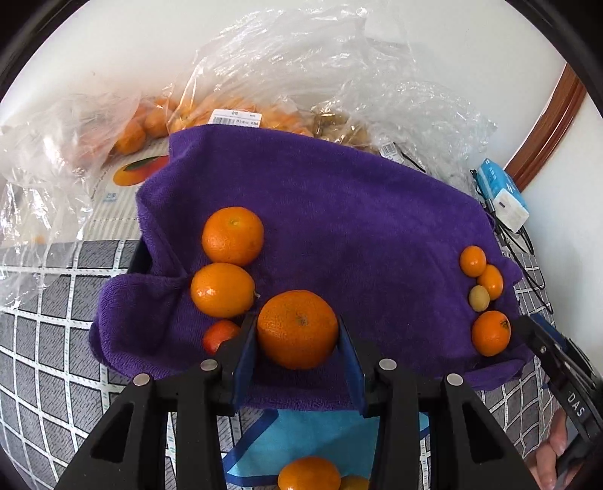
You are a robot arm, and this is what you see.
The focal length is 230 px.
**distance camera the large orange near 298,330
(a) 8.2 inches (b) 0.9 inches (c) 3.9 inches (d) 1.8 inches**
(c) 3.9 inches

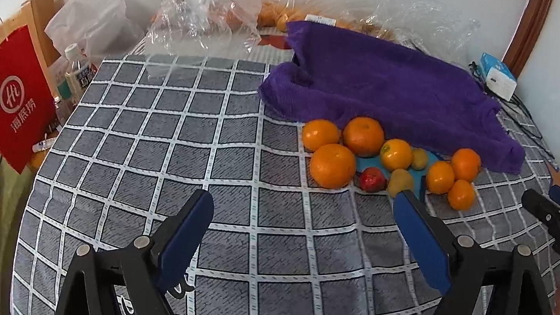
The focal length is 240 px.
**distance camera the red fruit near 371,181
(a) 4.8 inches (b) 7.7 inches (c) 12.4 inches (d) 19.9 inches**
(b) 7.7 inches

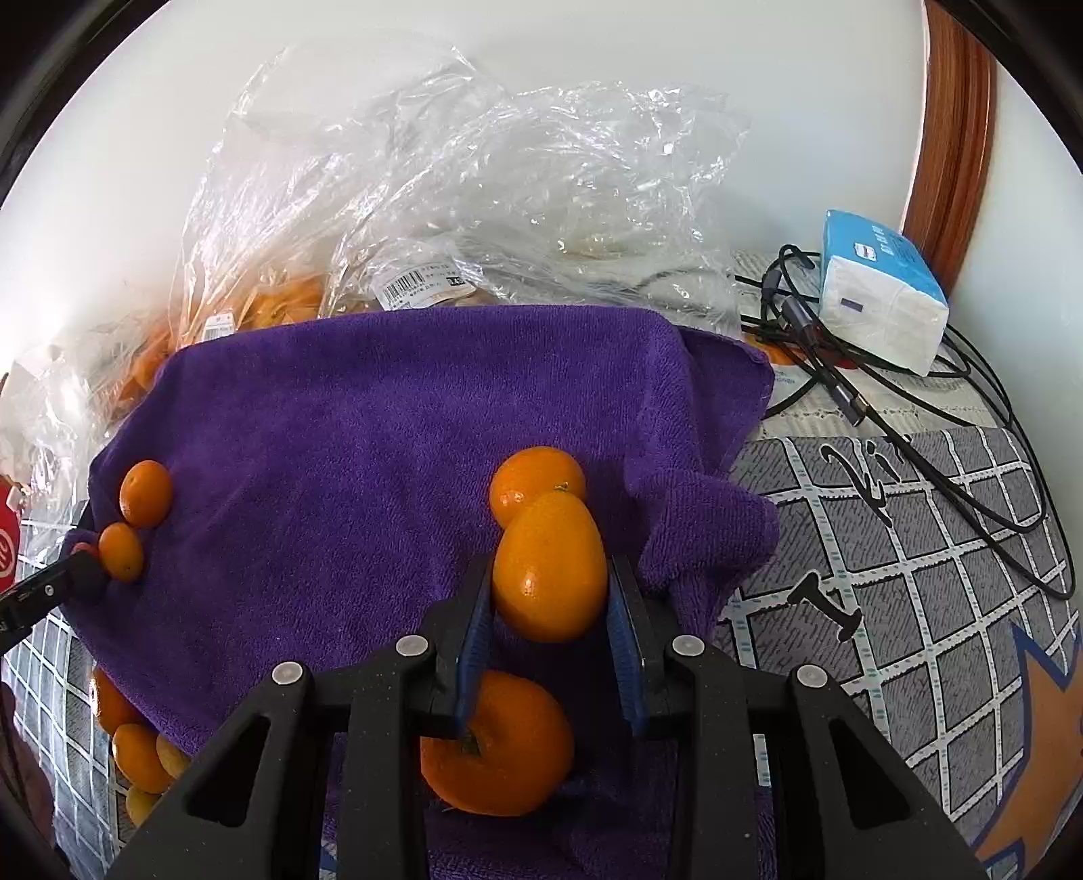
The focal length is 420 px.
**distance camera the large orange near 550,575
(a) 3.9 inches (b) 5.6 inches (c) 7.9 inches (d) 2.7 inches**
(a) 3.9 inches

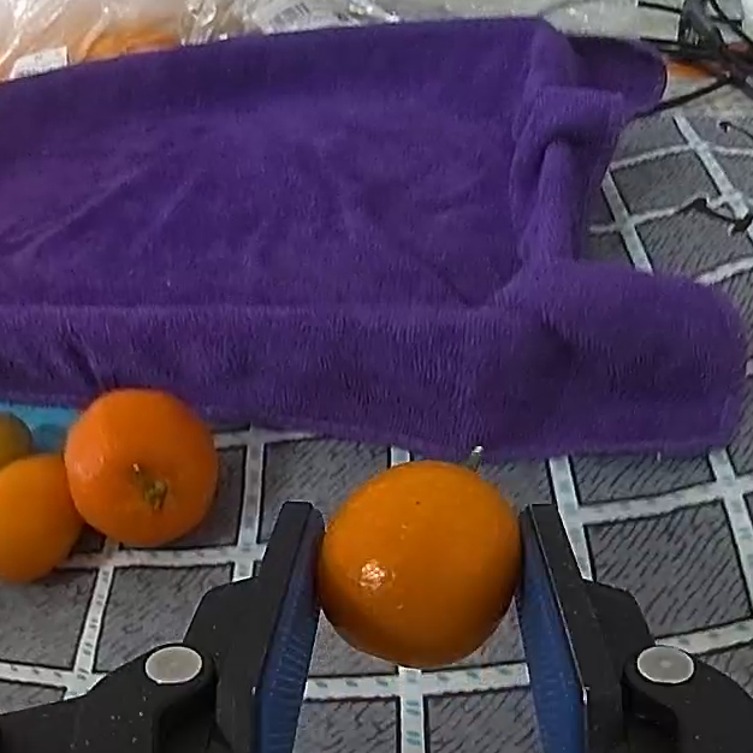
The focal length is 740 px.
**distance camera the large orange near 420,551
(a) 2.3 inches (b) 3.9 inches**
(b) 3.9 inches

